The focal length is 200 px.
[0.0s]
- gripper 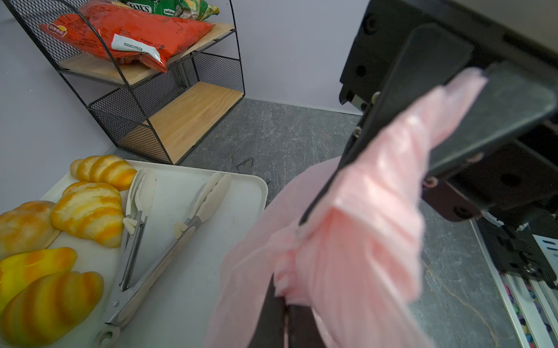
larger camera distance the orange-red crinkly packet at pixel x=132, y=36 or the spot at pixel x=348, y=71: the orange-red crinkly packet at pixel x=132, y=36
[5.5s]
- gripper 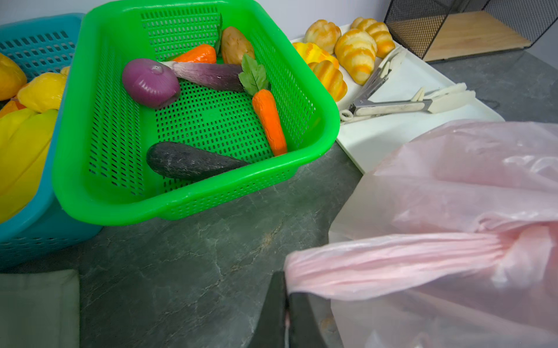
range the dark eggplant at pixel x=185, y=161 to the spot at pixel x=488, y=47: 660 mm
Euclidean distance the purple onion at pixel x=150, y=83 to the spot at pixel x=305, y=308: 338 mm
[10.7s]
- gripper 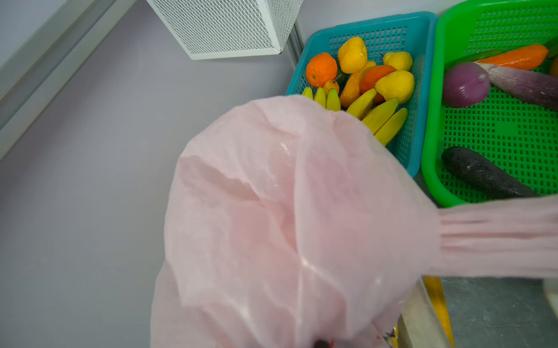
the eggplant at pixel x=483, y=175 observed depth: 284 mm
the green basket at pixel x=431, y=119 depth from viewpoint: 282 mm
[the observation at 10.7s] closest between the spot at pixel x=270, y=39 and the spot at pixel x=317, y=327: the spot at pixel x=317, y=327
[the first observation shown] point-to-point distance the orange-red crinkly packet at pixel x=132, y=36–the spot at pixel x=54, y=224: 277 mm
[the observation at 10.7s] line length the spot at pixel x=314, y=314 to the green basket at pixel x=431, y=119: 326 mm
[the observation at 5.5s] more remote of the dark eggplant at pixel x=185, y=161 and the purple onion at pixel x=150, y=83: the purple onion
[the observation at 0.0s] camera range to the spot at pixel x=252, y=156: 423 mm
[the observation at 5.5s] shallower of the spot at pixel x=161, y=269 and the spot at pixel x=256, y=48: the spot at pixel x=161, y=269
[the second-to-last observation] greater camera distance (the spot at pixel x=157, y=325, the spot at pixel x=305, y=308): the spot at pixel x=157, y=325
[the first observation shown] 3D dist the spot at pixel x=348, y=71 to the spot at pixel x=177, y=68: 657 mm
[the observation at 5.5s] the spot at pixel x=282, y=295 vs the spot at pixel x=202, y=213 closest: the spot at pixel x=282, y=295
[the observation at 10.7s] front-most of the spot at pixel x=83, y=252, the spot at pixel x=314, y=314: the spot at pixel x=314, y=314
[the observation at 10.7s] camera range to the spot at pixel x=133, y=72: 239 mm
